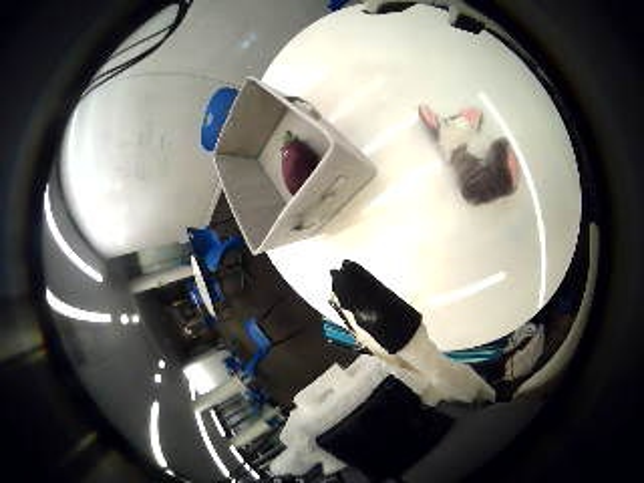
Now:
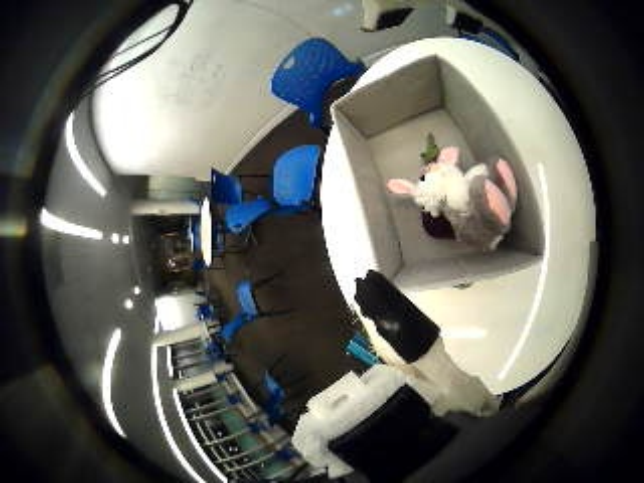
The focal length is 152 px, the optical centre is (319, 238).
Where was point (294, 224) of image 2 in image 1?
hidden
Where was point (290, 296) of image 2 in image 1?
[297, 318]
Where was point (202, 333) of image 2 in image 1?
[238, 387]
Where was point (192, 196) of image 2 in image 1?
[182, 260]
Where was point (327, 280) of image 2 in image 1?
hidden
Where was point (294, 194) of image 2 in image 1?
hidden
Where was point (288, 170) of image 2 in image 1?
hidden
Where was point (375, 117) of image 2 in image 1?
[248, 143]
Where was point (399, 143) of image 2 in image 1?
[274, 150]
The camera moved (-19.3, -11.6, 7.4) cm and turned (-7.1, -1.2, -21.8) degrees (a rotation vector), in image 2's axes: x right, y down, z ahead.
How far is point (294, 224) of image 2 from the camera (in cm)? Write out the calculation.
Same point in image 1: hidden, so can't triangulate
Depth ≈ 175.7 cm
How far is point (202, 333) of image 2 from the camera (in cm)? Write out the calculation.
Same point in image 1: (238, 387)
Lens distortion: too large to triangulate
Depth ≈ 441.7 cm
